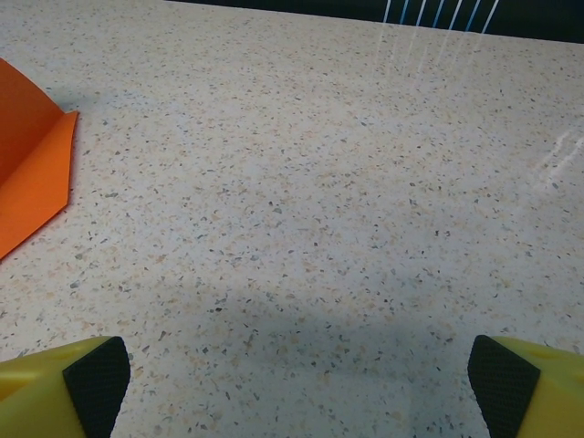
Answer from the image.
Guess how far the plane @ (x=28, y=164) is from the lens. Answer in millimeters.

226 mm.

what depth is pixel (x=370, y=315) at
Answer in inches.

7.0 in.

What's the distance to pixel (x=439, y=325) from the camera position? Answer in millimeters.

175 mm.

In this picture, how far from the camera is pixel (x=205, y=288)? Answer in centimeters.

18.1 cm.

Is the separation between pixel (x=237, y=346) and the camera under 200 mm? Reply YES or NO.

YES.

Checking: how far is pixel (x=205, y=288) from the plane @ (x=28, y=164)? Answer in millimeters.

150 mm.

